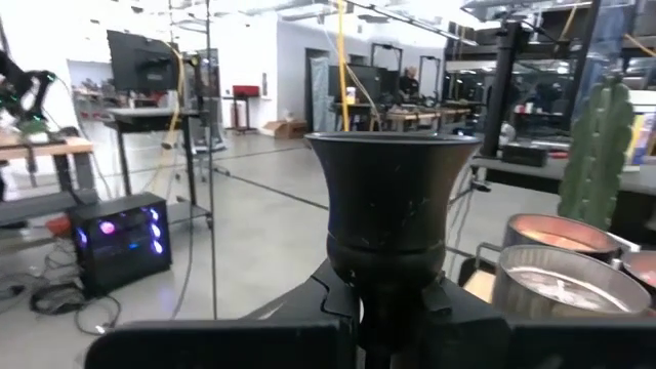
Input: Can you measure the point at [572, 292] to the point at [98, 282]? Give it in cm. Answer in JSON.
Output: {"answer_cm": 230}
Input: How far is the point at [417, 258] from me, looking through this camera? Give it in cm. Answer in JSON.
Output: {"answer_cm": 7}
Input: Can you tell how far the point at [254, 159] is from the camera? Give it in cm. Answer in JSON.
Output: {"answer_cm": 536}
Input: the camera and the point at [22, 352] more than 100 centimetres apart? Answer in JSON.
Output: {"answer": true}
